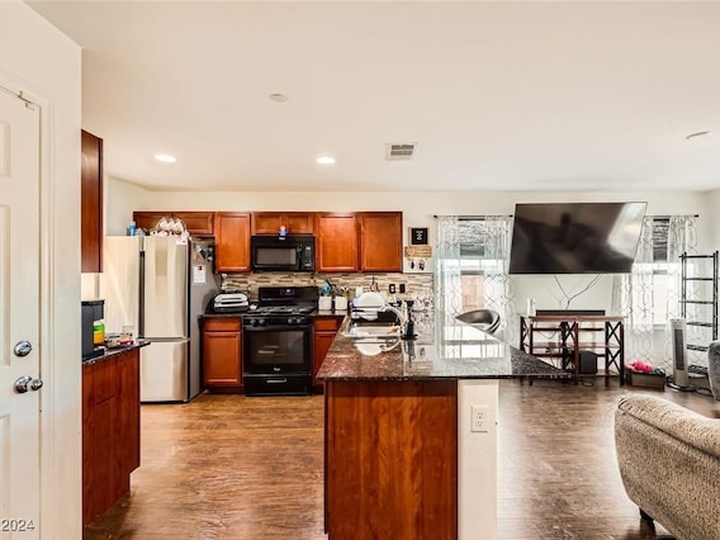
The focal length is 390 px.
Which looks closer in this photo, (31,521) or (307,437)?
(31,521)

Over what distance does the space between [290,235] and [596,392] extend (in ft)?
13.0

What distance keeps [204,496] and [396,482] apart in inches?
53.9

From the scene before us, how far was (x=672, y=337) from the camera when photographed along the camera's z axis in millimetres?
4515

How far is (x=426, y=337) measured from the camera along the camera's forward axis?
8.48 ft

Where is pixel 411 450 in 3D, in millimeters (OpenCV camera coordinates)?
(229, 802, 1749)

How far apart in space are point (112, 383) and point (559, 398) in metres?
4.06

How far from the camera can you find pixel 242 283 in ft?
16.7

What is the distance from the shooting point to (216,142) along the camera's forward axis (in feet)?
10.3

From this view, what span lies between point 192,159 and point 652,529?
4.14m

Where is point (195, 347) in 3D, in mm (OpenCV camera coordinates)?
(-1813, 862, 4404)

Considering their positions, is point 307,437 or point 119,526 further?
point 307,437

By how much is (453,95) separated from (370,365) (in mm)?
1597

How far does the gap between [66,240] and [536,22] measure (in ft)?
7.19

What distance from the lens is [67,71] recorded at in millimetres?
1760

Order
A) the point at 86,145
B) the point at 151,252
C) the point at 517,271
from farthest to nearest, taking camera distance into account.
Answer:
1. the point at 517,271
2. the point at 151,252
3. the point at 86,145

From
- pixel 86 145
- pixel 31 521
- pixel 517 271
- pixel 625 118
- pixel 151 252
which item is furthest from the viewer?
pixel 517 271

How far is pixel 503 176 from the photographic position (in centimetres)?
425

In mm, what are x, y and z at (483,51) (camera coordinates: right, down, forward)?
(575, -1016, 1822)

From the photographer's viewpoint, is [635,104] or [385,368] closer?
[385,368]

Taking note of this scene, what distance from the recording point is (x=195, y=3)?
1520mm

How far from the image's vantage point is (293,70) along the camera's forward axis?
79.0 inches

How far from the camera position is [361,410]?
1.75 meters
